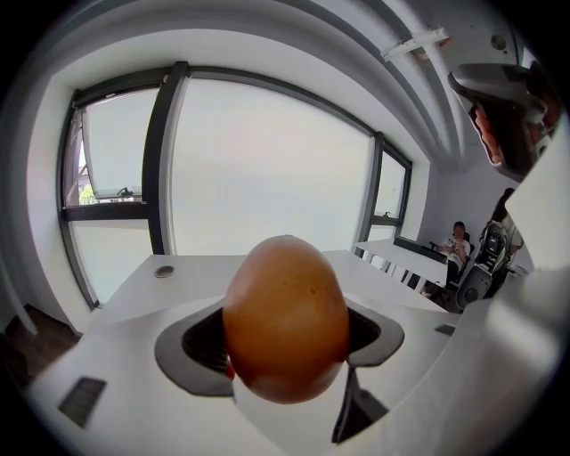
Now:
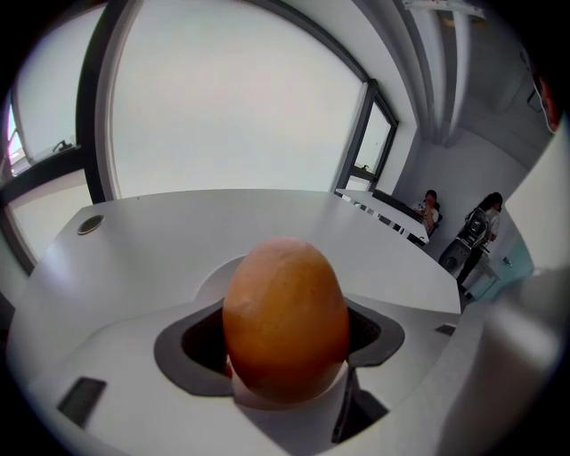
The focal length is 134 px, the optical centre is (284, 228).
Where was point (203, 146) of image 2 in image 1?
[242, 215]
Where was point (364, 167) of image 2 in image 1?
[386, 214]
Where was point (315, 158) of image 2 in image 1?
[336, 216]
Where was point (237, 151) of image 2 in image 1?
[268, 218]
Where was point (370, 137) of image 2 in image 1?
[386, 185]
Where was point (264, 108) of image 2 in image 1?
[288, 182]
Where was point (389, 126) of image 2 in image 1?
[404, 168]
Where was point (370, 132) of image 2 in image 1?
[384, 180]
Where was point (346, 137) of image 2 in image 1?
[362, 191]
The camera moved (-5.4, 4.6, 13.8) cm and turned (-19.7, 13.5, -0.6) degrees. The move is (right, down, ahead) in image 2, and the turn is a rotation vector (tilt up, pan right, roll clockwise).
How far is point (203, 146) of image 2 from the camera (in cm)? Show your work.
In image 1: (242, 215)
Lens distortion: too large to triangulate
Depth by eye: about 52.4 cm
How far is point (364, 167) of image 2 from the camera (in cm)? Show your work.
In image 1: (386, 214)
Lens distortion: too large to triangulate
Depth by eye: about 133.1 cm
